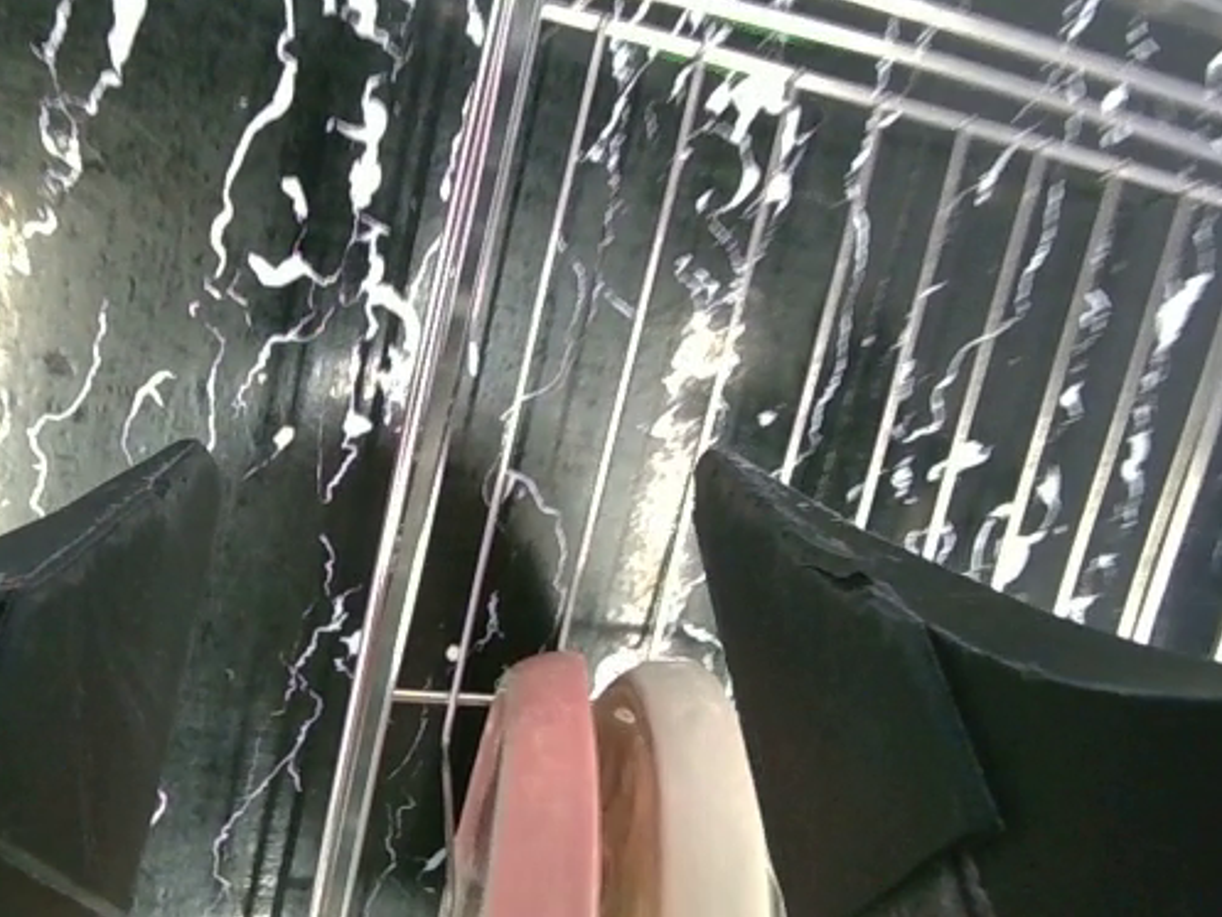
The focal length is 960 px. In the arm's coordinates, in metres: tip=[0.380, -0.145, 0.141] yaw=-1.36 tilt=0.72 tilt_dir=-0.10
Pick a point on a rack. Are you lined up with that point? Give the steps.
Rack: pixel (1063, 163)
Going straight down, the gripper lands at: (347, 330)
Offset right in the picture ~ 0.243 m
Offset up in the picture ~ 0.050 m
Picture right, in the arm's axes = (cos(yaw), sin(yaw)) = (cos(-1.36), sin(-1.36)) = (0.209, -0.978)
Picture up, in the arm's axes = (-sin(yaw), cos(yaw)) = (0.978, 0.209)
Move = offset right * picture right + offset up * picture up = 0.243 * (0.209, -0.978) + 0.050 * (0.978, 0.209) = (0.100, -0.227) m
Goal = tip + move = (0.380, -0.145) + (0.100, -0.227) = (0.480, -0.372) m
Length of the move = sqrt(0.100**2 + (-0.227)**2) = 0.248 m
Lined up (within 0.02 m)? 0.248 >= 0.02, so no
